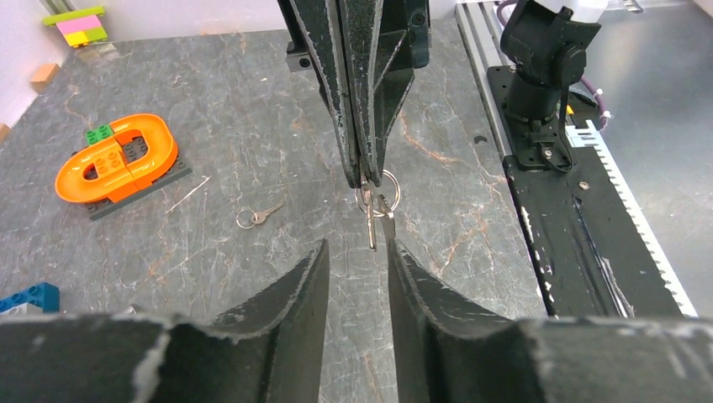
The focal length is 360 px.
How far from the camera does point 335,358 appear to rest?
0.330 metres

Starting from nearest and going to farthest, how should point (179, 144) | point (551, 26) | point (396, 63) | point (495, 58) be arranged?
point (396, 63) → point (551, 26) → point (179, 144) → point (495, 58)

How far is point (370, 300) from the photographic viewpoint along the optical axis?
0.359m

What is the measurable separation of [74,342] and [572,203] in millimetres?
458

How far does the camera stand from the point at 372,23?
138 mm

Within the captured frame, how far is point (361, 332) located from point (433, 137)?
0.268 meters

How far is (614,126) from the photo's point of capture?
47.3 cm

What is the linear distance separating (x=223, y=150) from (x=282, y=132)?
0.274 feet

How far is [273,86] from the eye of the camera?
56.5 cm

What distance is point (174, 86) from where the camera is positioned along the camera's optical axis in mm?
580

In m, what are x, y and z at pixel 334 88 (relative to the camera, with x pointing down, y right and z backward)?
(-0.045, -0.011, -0.142)

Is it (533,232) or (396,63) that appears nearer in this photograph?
(396,63)

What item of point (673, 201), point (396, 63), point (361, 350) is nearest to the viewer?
point (396, 63)

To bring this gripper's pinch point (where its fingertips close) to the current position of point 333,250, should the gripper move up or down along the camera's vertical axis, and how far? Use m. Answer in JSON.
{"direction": "down", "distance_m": 0.033}

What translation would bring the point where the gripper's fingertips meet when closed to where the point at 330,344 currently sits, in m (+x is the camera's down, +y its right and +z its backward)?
(0.113, -0.028, -0.187)

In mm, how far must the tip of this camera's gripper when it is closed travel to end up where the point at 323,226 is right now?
265

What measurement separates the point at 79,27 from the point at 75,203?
40.3 centimetres

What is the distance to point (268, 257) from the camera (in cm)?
39.3

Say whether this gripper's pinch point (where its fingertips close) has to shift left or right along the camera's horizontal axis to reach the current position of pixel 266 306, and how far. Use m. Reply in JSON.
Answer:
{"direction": "left", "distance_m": 0.020}

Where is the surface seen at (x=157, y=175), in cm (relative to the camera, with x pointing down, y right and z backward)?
(-3.3, -25.3, -44.8)

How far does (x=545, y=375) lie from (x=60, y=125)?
705 mm

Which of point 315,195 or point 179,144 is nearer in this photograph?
point 315,195

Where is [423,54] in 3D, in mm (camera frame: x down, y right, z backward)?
(-77, 32, -188)

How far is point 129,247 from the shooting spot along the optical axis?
0.410m

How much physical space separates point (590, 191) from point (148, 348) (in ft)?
1.557

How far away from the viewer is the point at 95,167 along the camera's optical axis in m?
0.459
